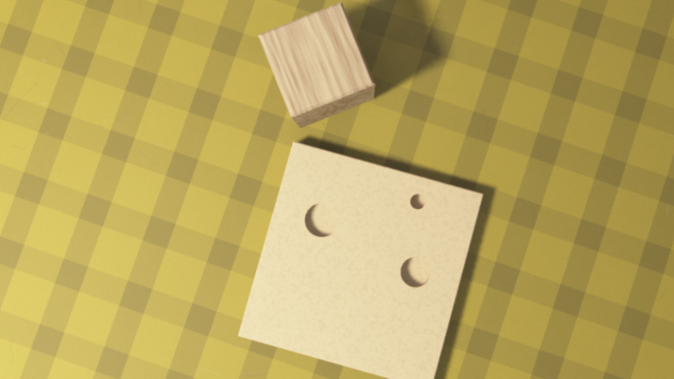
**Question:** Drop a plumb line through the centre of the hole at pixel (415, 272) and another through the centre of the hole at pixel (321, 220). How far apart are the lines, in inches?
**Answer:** 2 in

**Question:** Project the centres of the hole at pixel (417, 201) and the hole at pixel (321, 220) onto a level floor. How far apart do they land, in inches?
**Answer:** 2 in

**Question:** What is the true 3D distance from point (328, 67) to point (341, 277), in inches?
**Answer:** 4 in

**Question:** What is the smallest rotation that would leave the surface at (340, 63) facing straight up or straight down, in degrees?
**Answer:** 0 degrees

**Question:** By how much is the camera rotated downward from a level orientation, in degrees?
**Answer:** 87 degrees

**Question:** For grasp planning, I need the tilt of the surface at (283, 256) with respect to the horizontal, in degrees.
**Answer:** 0 degrees

